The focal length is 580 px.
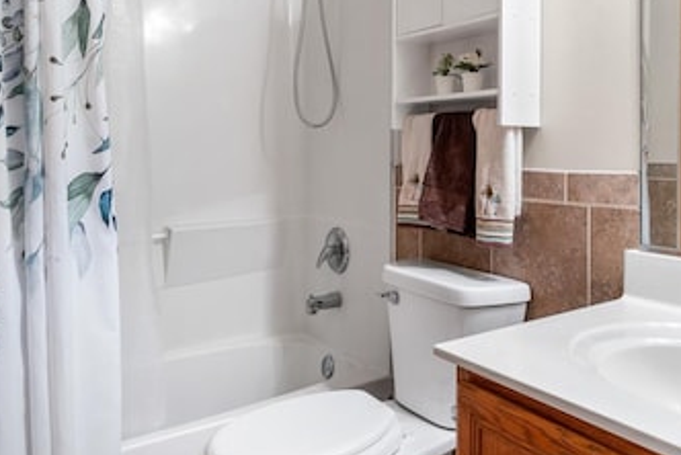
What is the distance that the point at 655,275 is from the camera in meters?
1.15

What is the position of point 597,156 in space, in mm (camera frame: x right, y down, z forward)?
(599, -163, 1265)

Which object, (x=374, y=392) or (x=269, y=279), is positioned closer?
(x=374, y=392)

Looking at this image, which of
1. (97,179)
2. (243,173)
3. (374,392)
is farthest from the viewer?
(243,173)

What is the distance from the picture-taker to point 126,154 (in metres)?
1.59

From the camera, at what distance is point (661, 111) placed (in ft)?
3.69

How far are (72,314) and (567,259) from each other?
1162 millimetres

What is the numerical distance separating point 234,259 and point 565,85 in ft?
5.13

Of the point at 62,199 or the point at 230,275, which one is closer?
the point at 62,199

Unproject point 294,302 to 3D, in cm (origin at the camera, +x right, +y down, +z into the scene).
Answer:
(-17, 30, 257)

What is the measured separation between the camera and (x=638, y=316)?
110 centimetres

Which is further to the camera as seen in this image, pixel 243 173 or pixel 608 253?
pixel 243 173

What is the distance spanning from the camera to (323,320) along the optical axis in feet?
7.95

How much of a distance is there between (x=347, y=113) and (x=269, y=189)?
0.52 m

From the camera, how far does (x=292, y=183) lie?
8.29 ft

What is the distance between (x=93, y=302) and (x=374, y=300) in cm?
90

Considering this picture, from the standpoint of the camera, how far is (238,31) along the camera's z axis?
2.37 meters

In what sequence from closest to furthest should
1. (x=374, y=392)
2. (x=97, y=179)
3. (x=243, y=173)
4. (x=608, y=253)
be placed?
1. (x=608, y=253)
2. (x=97, y=179)
3. (x=374, y=392)
4. (x=243, y=173)

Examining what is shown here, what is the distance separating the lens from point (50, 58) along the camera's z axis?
4.59 ft

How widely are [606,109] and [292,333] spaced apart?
1.70 m

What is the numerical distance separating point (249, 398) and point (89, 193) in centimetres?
125

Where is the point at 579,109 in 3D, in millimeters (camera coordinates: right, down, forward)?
(573, -281, 1299)

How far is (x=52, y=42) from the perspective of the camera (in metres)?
1.39
